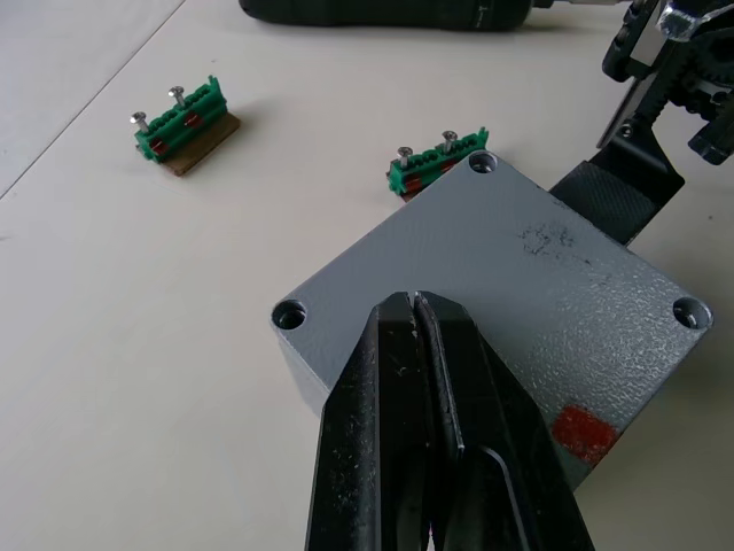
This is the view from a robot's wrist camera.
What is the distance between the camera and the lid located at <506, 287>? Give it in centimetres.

The lid located at <506, 287> sits about 11.2 centimetres away.

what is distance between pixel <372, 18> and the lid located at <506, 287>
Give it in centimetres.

They're about 21.8 centimetres apart.

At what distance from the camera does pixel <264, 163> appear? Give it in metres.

0.212 metres from the camera.

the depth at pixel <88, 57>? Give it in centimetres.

Somewhere near 25.5 centimetres.

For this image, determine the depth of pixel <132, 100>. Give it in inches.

Somewhere near 9.3 inches.

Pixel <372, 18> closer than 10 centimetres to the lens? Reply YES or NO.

NO.

